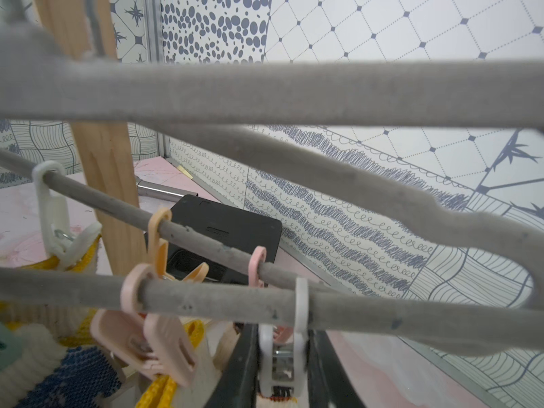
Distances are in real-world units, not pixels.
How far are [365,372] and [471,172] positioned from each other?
0.310 metres

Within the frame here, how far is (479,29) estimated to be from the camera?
25.5 cm

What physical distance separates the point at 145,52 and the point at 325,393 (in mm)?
833

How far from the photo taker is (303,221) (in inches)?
20.13

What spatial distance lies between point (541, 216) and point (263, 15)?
0.515 meters

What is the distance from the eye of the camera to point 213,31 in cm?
51.8

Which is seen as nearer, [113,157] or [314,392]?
[314,392]

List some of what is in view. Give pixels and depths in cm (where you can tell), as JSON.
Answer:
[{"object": "red-and-black cuff", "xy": [276, 398]}, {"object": "grey hanger", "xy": [308, 92]}, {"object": "white peg", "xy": [283, 352], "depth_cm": 8.4}]

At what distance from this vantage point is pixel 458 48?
27.0 cm

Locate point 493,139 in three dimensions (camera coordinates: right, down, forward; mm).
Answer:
(277, -75, 275)

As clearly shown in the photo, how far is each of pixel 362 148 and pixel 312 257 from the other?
0.843ft

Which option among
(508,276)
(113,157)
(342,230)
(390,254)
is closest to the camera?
(113,157)

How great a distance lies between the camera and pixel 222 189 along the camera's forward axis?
2.199 ft

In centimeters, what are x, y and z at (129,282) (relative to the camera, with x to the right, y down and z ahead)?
(-4.8, 2.5, 8.0)

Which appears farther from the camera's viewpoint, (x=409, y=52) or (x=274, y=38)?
(x=274, y=38)

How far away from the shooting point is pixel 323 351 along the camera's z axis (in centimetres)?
7.3

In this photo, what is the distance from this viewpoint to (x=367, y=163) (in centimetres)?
38.3

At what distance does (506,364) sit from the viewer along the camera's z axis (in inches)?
13.37
